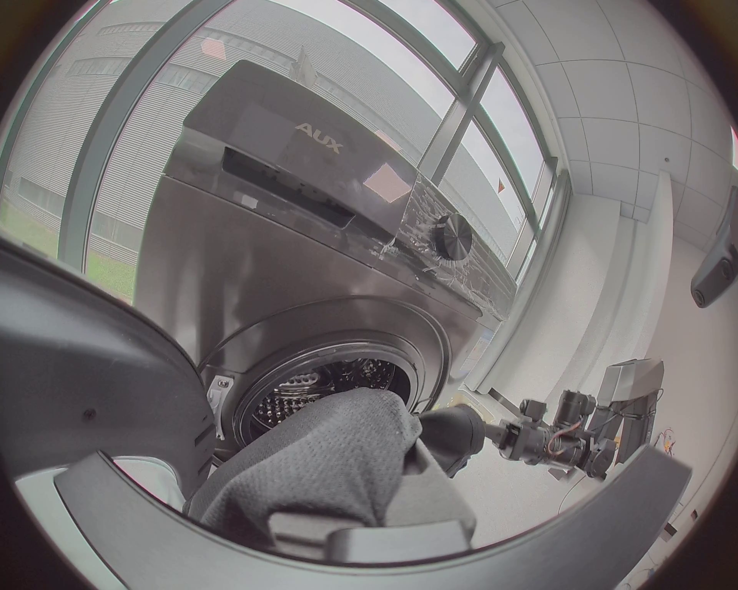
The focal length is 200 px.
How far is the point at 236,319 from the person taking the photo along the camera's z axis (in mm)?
169

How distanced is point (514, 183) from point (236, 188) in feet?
7.001

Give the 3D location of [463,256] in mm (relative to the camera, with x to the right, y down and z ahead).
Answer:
(122, -50, 237)

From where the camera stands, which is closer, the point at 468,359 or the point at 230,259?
the point at 230,259

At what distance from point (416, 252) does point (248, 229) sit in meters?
0.171

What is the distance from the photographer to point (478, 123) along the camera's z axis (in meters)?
1.006

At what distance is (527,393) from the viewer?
5.522ft

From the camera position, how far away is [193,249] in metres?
0.130

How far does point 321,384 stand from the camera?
0.629 m

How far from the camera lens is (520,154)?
1.300 m

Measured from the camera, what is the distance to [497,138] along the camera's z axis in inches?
42.59

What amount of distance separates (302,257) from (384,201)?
9.4cm

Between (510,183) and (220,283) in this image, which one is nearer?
(220,283)

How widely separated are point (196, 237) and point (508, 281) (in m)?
0.487

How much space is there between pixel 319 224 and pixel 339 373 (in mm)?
570

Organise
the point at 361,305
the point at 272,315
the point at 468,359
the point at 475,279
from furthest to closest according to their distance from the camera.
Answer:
the point at 468,359 → the point at 475,279 → the point at 361,305 → the point at 272,315

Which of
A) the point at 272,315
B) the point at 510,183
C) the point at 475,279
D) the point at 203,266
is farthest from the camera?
the point at 510,183

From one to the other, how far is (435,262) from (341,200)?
0.134 metres

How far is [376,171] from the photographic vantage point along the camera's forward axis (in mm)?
170

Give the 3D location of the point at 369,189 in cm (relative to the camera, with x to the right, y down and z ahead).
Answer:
(0.2, -9.7, 17.1)

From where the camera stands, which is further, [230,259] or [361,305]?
[361,305]

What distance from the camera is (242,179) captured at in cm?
12.8

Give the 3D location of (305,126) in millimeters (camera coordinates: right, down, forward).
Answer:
(-51, -138, 129)
